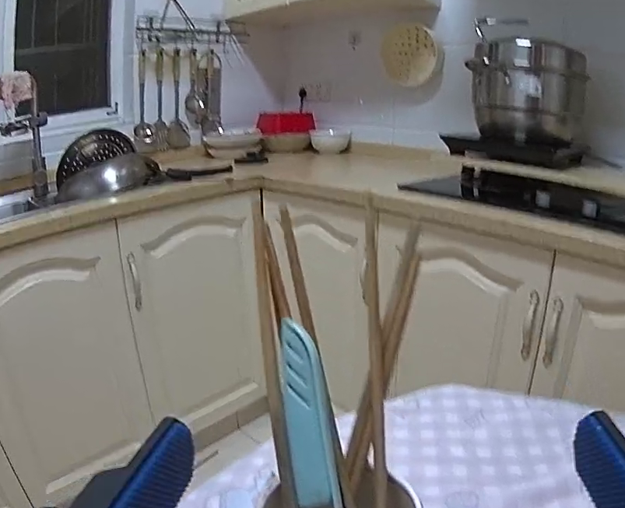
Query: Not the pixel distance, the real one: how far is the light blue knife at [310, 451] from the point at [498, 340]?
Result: 78.1 cm
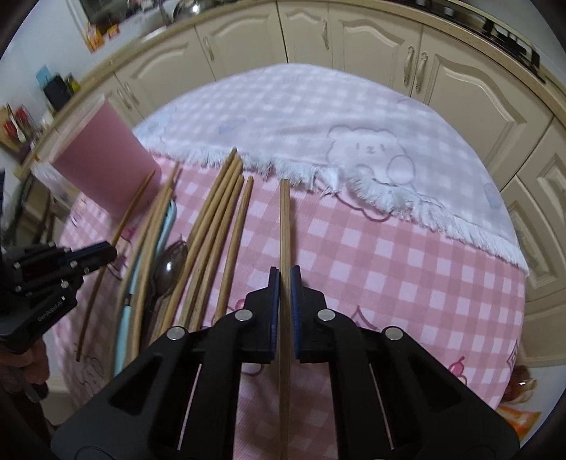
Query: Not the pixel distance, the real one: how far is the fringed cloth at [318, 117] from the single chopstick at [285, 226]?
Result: 12.6 cm
